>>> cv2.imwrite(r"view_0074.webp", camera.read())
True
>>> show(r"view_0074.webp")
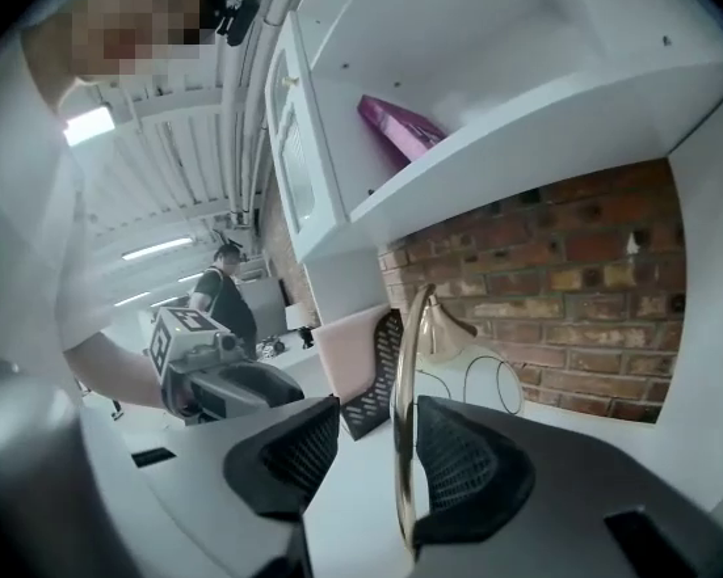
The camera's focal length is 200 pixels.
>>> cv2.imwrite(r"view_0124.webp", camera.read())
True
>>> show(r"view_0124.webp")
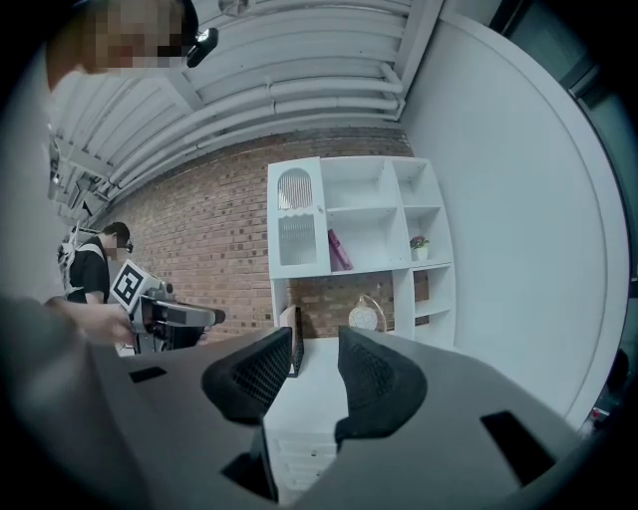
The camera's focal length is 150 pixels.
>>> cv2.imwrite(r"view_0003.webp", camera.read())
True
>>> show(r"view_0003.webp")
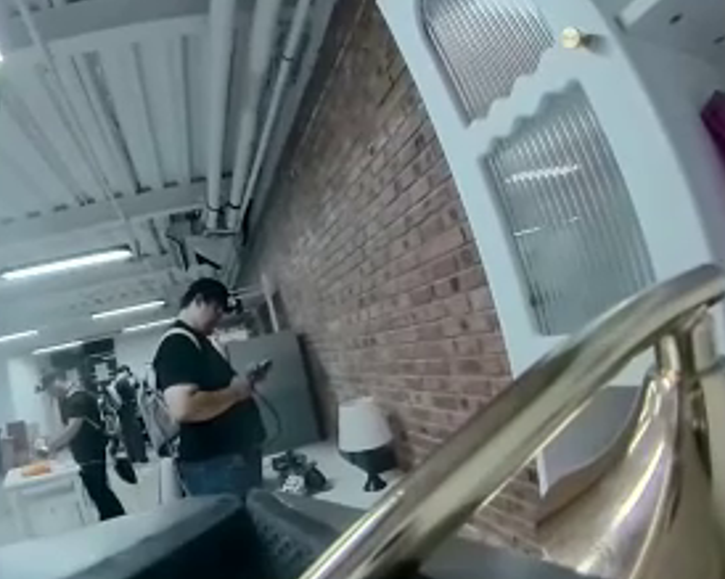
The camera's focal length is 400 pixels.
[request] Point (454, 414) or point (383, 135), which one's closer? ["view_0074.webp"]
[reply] point (454, 414)
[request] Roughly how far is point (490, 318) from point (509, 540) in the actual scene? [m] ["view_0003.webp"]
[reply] 0.678
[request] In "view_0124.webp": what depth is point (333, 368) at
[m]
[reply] 0.689
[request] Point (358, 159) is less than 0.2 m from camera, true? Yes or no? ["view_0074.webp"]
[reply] No.
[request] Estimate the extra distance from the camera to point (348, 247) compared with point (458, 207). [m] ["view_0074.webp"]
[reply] 0.170
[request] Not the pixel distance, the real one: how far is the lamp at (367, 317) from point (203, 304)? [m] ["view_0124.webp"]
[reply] 1.248
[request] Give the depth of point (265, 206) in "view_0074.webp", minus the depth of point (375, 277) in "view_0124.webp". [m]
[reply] 1.471
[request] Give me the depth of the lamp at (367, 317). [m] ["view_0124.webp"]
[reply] 0.607
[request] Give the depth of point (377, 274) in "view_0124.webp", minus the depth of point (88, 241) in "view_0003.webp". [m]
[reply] -1.784
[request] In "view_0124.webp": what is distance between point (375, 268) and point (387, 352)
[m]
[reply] 0.686
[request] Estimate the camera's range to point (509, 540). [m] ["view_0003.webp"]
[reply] 1.108
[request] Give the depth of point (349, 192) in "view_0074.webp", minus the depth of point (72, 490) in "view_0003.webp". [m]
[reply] -1.927
